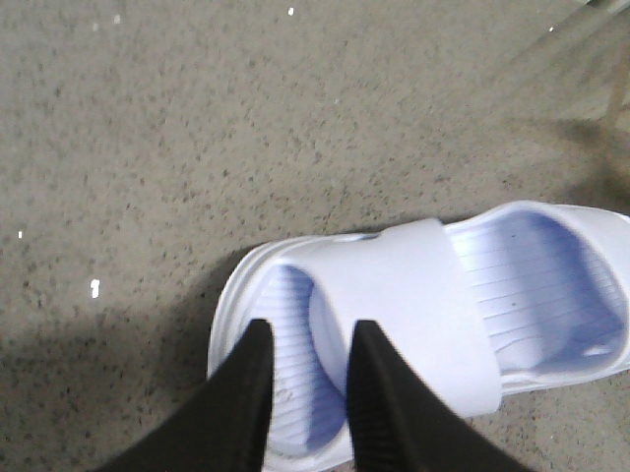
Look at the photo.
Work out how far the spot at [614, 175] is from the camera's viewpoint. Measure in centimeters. 53.9 centimeters
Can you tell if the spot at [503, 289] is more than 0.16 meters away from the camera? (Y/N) Y
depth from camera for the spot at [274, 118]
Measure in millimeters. 285 millimeters
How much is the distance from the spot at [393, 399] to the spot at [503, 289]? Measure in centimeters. 20.0 centimeters
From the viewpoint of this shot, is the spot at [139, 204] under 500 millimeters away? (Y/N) Y
